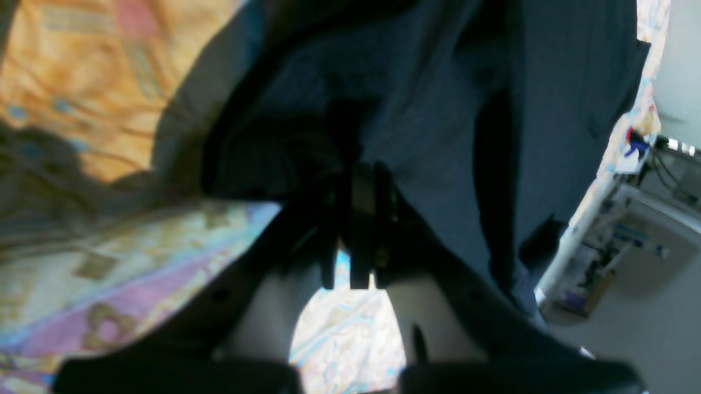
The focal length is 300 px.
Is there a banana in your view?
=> No, there isn't.
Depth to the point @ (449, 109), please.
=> The depth is 15.0 centimetres.
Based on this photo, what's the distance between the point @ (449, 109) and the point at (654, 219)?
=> That's roughly 195.1 centimetres.
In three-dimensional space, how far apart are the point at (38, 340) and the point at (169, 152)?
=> Around 6.3 centimetres, point to point.
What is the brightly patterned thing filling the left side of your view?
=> It's a piece of fabric with a colourful pattern.
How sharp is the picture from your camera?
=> Somewhat soft and blurry.
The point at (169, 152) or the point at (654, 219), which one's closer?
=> The point at (169, 152).
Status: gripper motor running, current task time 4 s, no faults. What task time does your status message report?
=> 4 s
